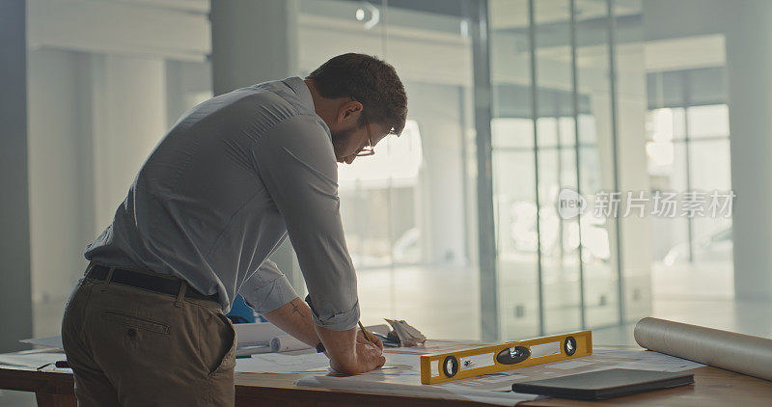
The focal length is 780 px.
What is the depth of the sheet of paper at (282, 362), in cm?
186.1
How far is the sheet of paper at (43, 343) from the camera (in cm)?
221.1
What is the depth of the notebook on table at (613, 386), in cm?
134.8
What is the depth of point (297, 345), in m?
2.06
